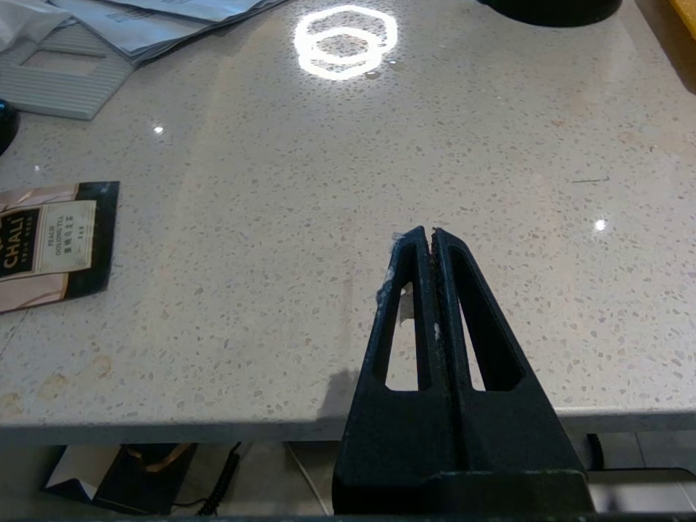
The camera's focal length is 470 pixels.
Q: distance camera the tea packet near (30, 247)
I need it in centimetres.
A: Approximately 32.4 centimetres.
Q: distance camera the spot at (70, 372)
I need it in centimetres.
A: Approximately 27.0 centimetres.
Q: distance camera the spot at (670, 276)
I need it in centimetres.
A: Approximately 25.4 centimetres.
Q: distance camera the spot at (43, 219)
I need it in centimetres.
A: Approximately 33.8 centimetres.
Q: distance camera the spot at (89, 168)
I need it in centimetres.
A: Approximately 37.0 centimetres.
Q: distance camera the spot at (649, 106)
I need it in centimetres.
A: Approximately 34.4 centimetres.
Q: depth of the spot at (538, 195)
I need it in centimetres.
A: Approximately 30.0 centimetres.
